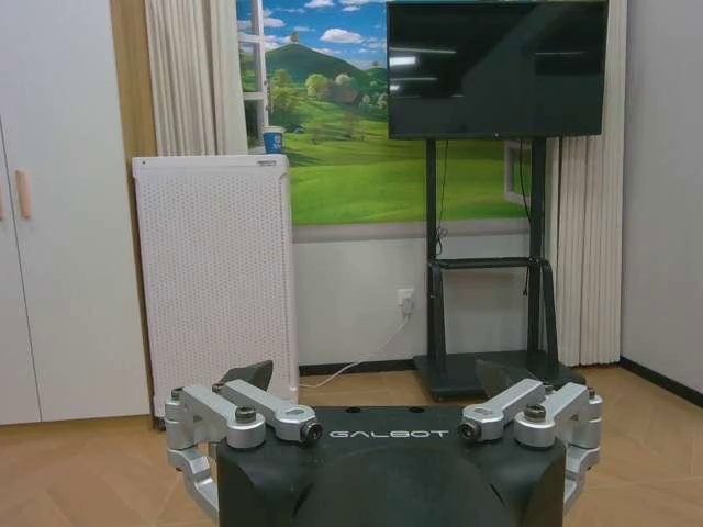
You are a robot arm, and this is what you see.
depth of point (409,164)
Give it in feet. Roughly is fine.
approximately 7 ft
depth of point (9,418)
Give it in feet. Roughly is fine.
approximately 5 ft
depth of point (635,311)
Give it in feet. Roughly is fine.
approximately 7 ft
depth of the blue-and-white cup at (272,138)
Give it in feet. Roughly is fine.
approximately 5 ft
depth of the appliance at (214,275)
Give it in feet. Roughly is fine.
approximately 5 ft
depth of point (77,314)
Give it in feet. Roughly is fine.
approximately 5 ft
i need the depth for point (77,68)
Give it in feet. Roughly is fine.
approximately 5 ft
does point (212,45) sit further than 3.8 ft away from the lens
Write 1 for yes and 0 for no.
1
